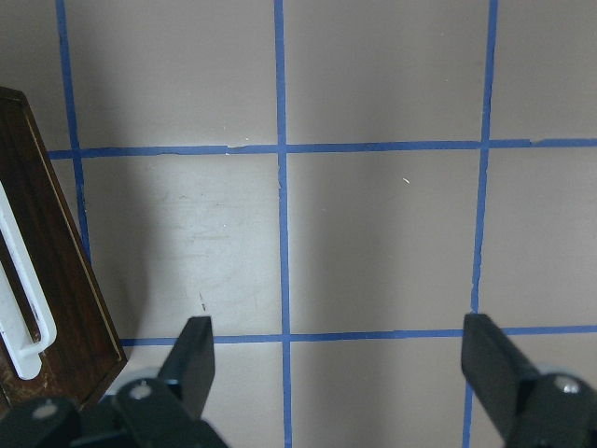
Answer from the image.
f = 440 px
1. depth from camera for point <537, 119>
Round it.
51 cm
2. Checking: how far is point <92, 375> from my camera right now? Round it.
47 cm
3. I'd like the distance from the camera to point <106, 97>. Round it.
49 cm
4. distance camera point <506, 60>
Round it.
49 cm
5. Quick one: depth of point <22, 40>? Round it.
48 cm
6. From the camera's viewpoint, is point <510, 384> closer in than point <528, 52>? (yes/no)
yes
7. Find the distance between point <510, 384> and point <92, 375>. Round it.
47 cm
